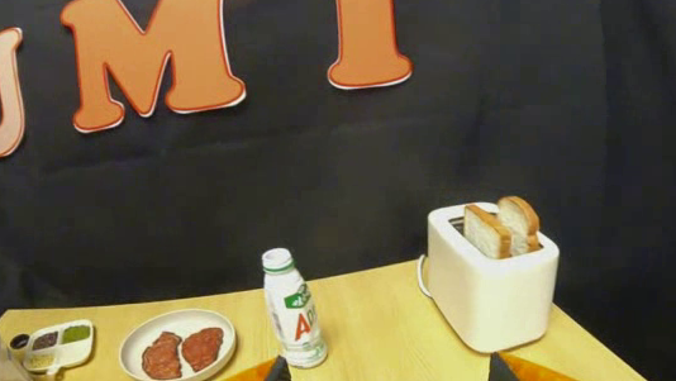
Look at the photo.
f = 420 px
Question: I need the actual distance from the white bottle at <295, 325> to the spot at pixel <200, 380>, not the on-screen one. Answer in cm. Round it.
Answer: 18 cm.

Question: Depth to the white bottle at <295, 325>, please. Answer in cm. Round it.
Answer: 46 cm.

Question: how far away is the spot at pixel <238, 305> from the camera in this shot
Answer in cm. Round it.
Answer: 69 cm.

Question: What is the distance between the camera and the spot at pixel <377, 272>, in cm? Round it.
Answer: 73 cm.

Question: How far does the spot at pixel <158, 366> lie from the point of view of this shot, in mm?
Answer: 506 mm.

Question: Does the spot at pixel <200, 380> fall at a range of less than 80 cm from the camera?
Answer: Yes.

